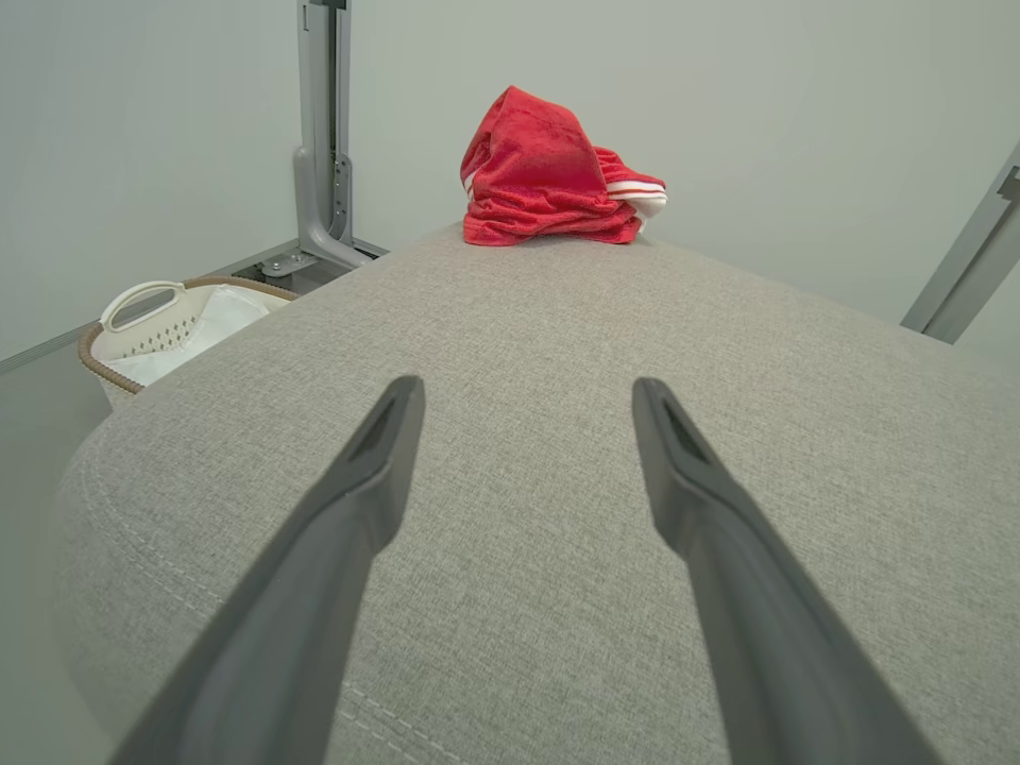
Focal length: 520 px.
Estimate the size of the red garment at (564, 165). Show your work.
True size ≈ 15.0 cm
Endpoints: (461, 167), (623, 164)
Apparent size = √((623 - 461)² + (167 - 164)²) = 162 px
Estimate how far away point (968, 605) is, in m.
0.218
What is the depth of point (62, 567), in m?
0.209
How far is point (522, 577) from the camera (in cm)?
20.7
